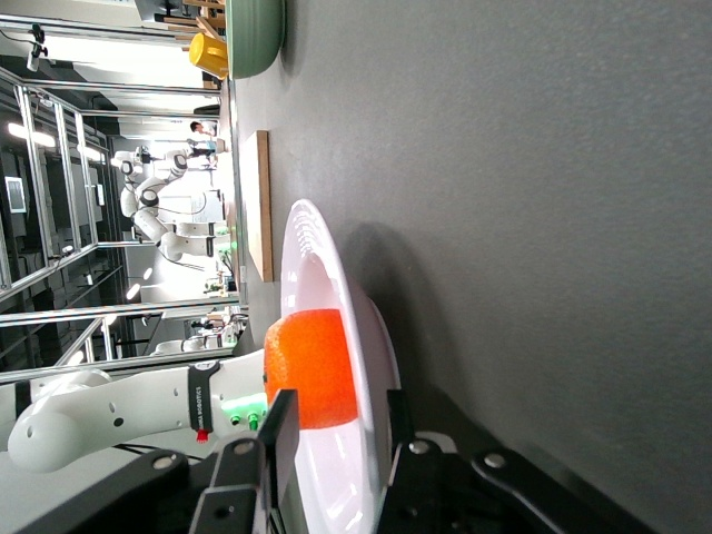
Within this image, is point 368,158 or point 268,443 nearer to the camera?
point 268,443

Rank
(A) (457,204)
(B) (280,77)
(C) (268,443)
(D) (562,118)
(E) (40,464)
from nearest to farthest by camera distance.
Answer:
(D) (562,118) < (C) (268,443) < (A) (457,204) < (B) (280,77) < (E) (40,464)

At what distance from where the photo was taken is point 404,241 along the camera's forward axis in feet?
0.651

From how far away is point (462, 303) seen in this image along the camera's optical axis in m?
0.154

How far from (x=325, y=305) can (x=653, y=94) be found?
22.4cm

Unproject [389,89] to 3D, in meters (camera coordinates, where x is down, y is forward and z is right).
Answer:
(-0.085, 0.203, 0.014)

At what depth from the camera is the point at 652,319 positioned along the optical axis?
0.086 meters

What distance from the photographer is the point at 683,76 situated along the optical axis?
0.255 ft

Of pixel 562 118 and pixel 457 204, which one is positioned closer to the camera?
pixel 562 118

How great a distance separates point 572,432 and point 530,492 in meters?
0.021

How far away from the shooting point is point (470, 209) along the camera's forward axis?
0.479 ft

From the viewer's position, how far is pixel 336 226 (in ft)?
1.001

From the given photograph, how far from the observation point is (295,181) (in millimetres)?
445

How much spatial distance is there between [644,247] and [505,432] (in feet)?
0.244

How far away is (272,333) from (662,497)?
0.178 m

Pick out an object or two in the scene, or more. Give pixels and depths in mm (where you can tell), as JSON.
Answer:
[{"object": "orange", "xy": [310, 368], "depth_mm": 206}, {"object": "plate", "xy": [322, 256]}]

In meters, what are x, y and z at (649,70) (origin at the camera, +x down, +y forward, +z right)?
(-0.039, 0.084, 0.057)

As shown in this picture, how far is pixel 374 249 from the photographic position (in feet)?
0.774
